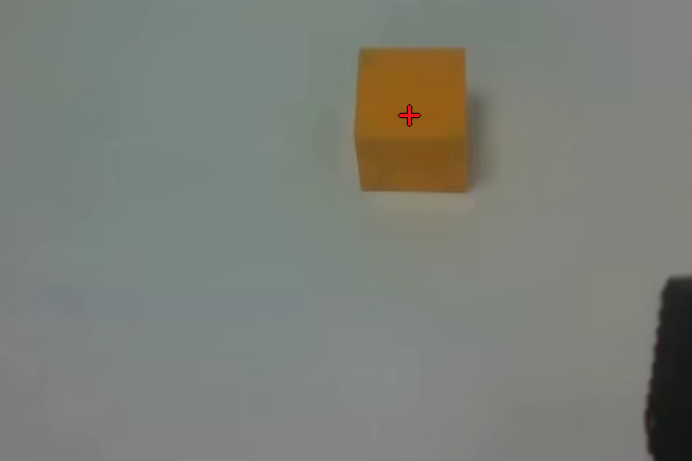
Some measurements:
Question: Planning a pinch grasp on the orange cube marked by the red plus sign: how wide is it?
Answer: around 0.040 m

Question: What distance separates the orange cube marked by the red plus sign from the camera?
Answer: around 0.378 m

